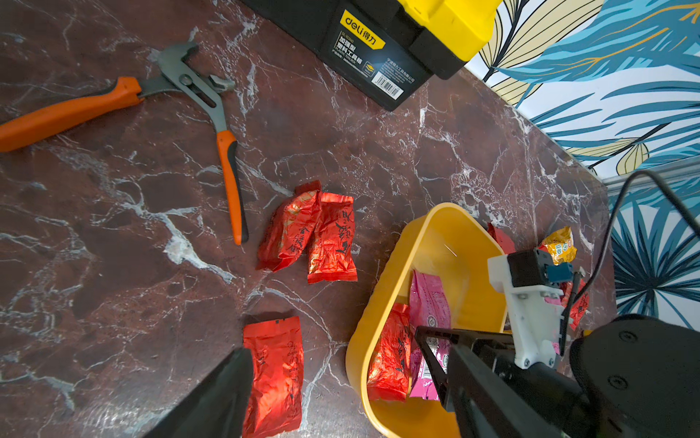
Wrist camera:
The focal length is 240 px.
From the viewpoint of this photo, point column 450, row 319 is 31 cm away.
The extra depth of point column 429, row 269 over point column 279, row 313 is 9 cm.
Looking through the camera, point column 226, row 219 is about 25 cm away.
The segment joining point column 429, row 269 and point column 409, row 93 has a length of 23 cm.
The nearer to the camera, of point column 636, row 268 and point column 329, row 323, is point column 329, row 323.
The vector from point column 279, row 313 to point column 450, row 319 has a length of 21 cm.
